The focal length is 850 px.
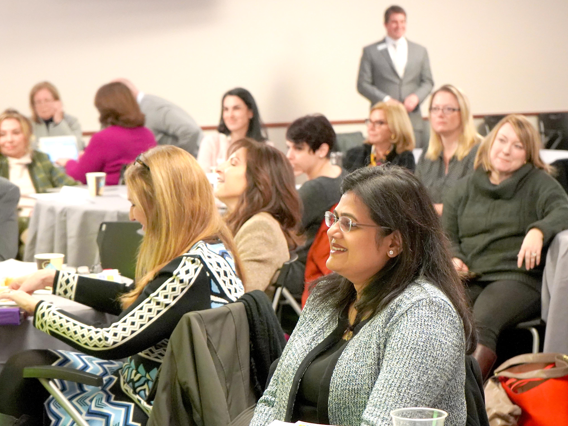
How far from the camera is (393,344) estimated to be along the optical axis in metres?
1.64

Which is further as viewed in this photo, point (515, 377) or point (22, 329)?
point (515, 377)

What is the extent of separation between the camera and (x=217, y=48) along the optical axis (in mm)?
9616

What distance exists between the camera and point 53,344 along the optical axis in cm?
266

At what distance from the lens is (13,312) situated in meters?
2.47

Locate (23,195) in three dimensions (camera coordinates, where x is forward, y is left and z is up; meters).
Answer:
(5.54, 1.71, 0.11)

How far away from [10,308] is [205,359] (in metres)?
0.74

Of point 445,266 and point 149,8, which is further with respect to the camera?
point 149,8

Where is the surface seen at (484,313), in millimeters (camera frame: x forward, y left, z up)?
(3701, -868, -434)

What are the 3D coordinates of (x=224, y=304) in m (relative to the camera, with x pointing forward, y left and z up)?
(2.34, 0.16, -0.25)

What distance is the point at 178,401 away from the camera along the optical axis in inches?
82.1

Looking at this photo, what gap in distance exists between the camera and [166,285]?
2288 millimetres

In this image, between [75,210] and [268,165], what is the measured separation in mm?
1731

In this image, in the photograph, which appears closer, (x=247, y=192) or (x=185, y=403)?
(x=185, y=403)

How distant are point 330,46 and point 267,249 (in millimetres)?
6844

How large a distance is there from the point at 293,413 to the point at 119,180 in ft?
13.7

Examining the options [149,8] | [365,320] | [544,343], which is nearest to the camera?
[365,320]

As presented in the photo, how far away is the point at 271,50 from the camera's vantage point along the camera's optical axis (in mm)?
9809

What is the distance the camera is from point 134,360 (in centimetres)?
242

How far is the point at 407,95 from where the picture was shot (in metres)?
8.84

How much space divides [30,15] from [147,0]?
1.27 metres

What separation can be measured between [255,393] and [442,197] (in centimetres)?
289

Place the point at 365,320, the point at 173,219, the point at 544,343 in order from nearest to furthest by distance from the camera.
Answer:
1. the point at 365,320
2. the point at 173,219
3. the point at 544,343
